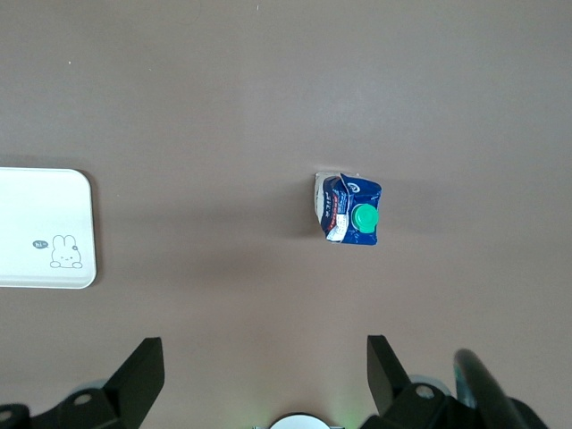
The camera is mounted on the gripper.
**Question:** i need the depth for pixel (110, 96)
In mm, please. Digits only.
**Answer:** 585

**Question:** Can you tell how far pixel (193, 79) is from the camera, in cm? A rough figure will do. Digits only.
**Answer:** 58

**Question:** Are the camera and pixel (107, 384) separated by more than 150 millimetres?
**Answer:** No.

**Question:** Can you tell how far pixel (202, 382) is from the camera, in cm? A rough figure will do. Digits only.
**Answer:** 68

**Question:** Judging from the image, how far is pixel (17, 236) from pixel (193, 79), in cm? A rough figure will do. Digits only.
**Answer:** 43

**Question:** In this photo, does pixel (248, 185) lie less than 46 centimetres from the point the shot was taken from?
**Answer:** No.

